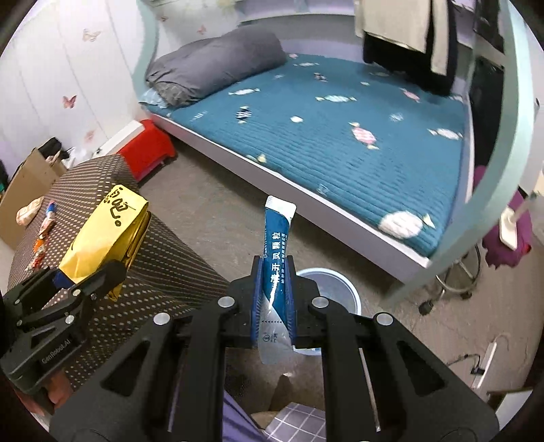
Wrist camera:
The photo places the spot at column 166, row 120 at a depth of 107 centimeters.
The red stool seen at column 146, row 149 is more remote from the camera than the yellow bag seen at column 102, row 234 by 111 centimeters.
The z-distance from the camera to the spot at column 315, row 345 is 7 centimeters.
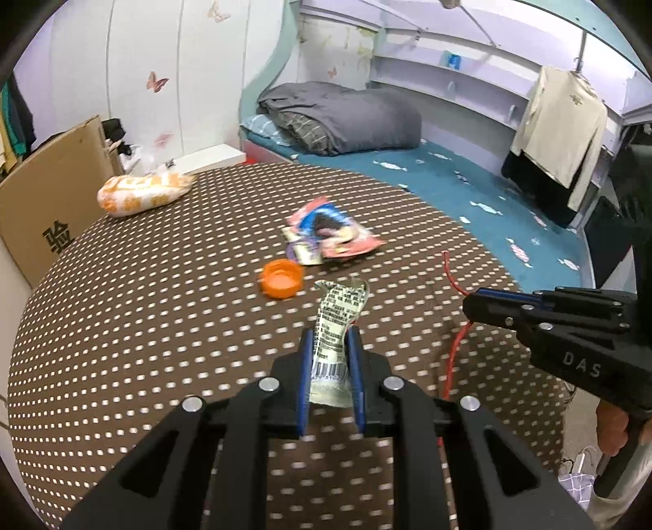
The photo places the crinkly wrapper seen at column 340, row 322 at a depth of 13 centimeters.
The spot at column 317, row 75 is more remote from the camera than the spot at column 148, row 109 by 52 centimeters.
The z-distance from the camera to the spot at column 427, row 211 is 29 centimeters.
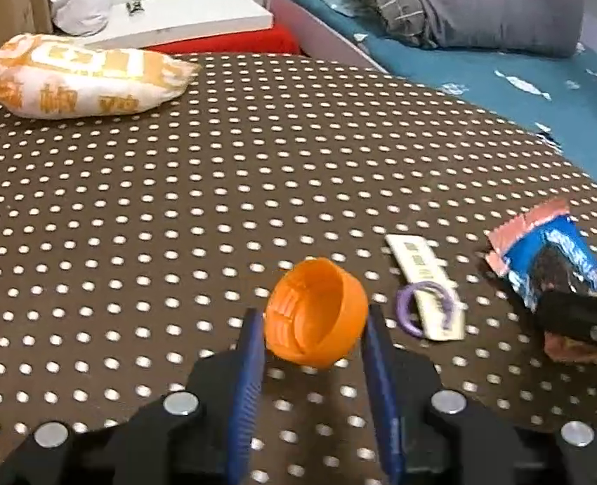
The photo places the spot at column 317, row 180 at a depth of 22 centimeters.
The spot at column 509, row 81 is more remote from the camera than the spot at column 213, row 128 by 75 centimeters.
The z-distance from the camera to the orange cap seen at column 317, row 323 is 12 centimeters.
